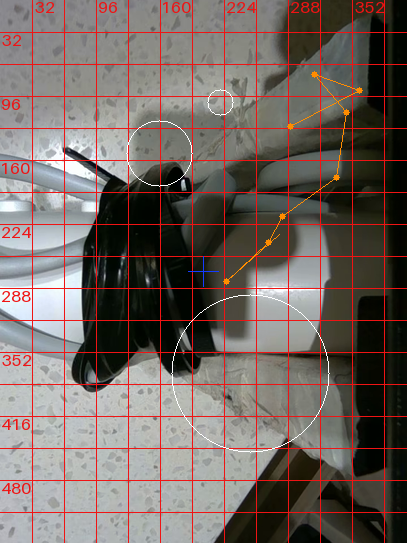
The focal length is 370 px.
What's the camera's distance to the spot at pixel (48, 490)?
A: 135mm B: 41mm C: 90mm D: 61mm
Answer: A
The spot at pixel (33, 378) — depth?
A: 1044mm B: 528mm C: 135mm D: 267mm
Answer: C
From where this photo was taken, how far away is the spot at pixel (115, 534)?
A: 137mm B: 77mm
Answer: A
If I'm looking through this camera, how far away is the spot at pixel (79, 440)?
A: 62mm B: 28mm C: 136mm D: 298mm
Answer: C
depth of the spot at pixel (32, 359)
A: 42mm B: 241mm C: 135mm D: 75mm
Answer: C
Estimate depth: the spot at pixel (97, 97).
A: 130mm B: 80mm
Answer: A
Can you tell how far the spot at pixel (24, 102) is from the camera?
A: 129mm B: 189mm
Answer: A
